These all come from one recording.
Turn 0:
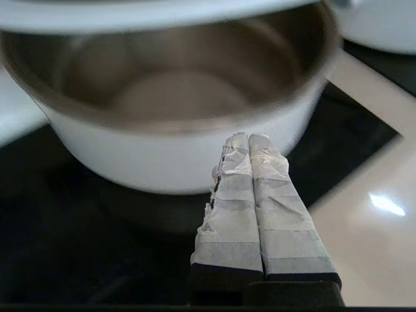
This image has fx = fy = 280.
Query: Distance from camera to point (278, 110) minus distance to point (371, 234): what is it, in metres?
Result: -0.056 metres.
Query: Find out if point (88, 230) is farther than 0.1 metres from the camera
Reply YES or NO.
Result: YES.
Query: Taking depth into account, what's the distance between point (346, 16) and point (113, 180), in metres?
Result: 0.413 metres.
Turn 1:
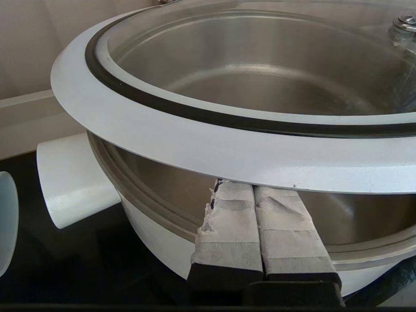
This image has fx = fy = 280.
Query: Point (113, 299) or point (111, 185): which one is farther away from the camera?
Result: Point (113, 299).
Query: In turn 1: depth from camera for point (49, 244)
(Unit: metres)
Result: 0.264 metres.
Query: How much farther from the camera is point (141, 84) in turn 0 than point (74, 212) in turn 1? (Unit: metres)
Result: 0.200 metres.
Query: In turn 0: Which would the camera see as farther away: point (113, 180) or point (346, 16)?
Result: Point (346, 16).
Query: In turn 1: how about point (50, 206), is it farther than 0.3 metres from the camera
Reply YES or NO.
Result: NO.
